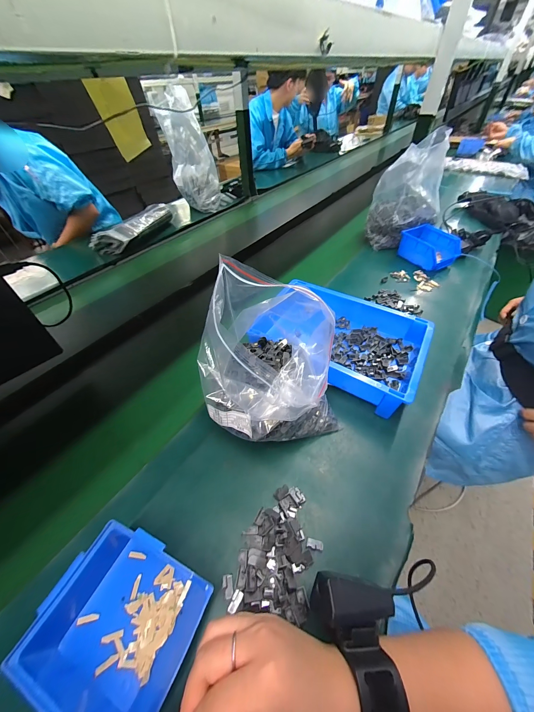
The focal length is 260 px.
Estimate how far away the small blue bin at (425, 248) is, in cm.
76.7
